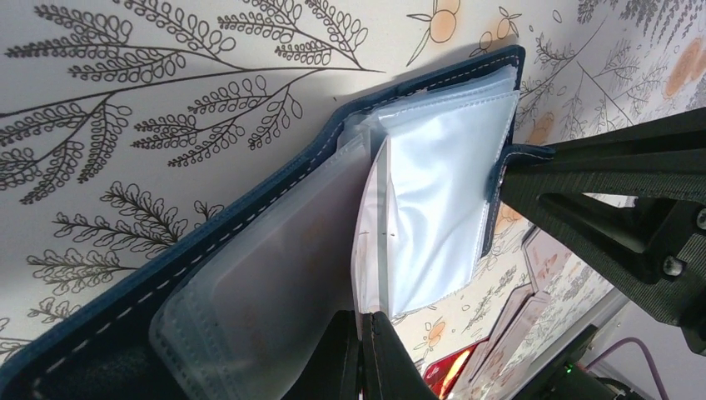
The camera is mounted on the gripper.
What depth would a depth sensor at the camera report for the surface at (279, 292), in mm? Digits only.
98
What's the camera depth reading for the surface at (259, 157), in mm? Digits only.
90
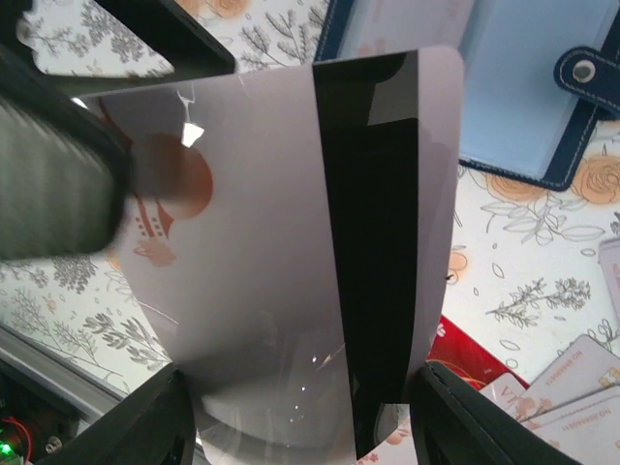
What depth would a depth sensor at the camera report for the surface at (327, 263), in mm? Digits only.
65
What's the camera depth reading for the surface at (287, 234), in mm? Digits only.
63
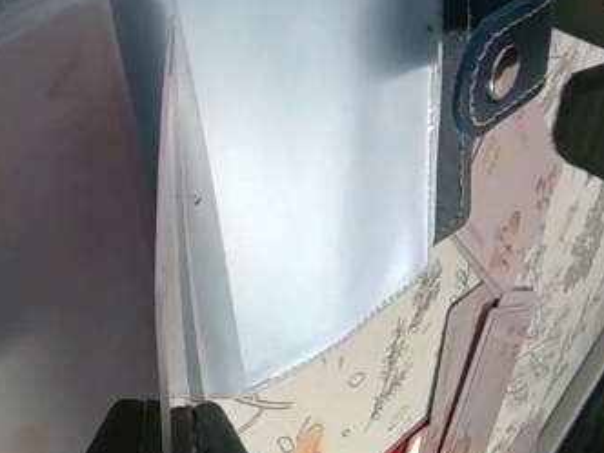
What depth would a depth sensor at the camera report for the surface at (80, 448), in mm? Digits only.
121
What's the camera depth reading for the surface at (211, 251), in mm? Digits only.
132
